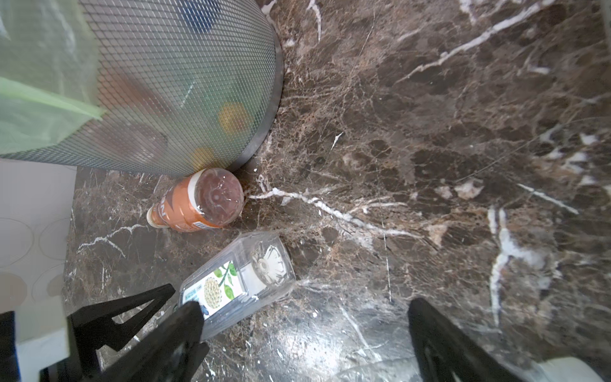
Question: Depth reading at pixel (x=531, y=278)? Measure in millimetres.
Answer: Depth: 132 mm.

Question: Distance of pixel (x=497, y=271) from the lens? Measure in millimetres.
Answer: It's 140 mm away.

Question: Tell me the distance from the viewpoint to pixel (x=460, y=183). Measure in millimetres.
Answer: Estimated at 154 mm.

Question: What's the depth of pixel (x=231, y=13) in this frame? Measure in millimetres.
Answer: 180 mm, roughly.

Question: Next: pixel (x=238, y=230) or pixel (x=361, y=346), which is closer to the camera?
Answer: I'd say pixel (x=361, y=346).

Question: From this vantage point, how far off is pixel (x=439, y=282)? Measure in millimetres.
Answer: 154 mm.

